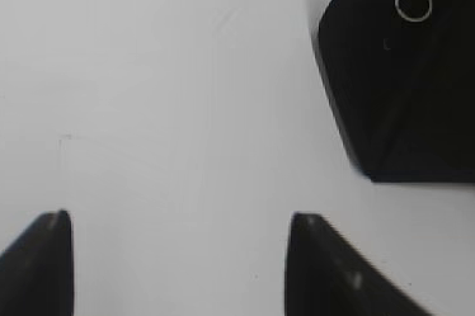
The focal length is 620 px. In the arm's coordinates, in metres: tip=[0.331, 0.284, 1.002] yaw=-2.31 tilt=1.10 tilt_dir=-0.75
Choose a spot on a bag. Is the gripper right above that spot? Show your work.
Bag: at (445, 33)
Spot straight below the gripper: below the image
Error right in the image ≈ 0.163 m
Error up in the image ≈ 0.216 m
Image right, in the arm's axes = (cos(yaw), sin(yaw)) = (cos(-2.31), sin(-2.31)) = (-0.674, -0.739)
Image up, in the arm's axes = (-sin(yaw), cos(yaw)) = (0.739, -0.674)
Move = error right * image right + error up * image up = 0.163 * (-0.674, -0.739) + 0.216 * (0.739, -0.674) = (0.050, -0.266) m
New position = tip + move = (0.331, 0.284) + (0.050, -0.266) = (0.381, 0.018) m
Length of the move = sqrt(0.050^2 + (-0.266)^2) = 0.271 m
Lined up (within 0.02 m)? 0.271 >= 0.02, so no
